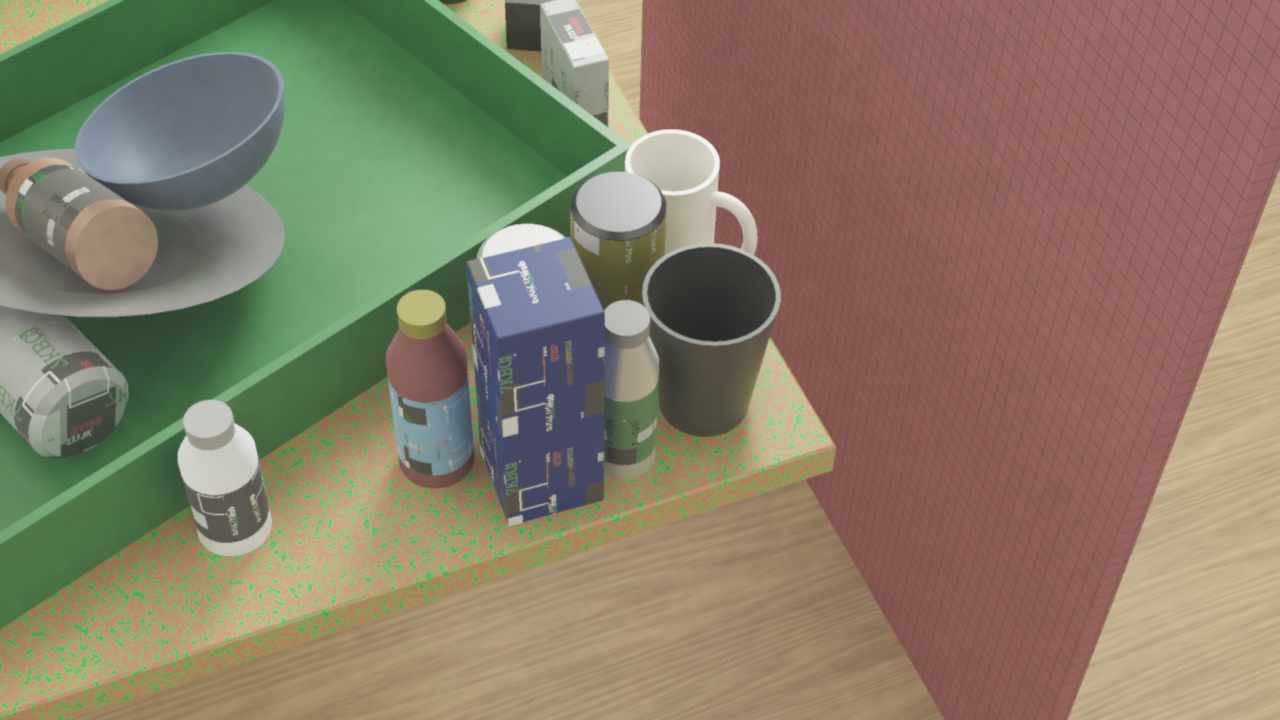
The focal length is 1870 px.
Operator: which one closer to camera, pixel (551, 611) or pixel (484, 477)?
Robot: Pixel (484, 477).
Operator: The cup at pixel (709, 311) is how far from the camera in meters?
Robot: 1.30 meters.
Operator: How much distance lies between the bowl at pixel (185, 131) and the cup at pixel (709, 311), point to point in meters?
Robot: 0.42 meters.
Operator: Compare the depth of the bottle at pixel (79, 221) and pixel (1115, 262); which is closer to the camera?
Robot: The bottle at pixel (79, 221).
Operator: What's the difference between how far the bowl at pixel (185, 131) is and how far pixel (553, 459) is from the camera in meters?
Robot: 0.19 meters.
Operator: Tell me the distance from the camera to pixel (875, 611). (Unit: meters)
Robot: 2.14 meters.
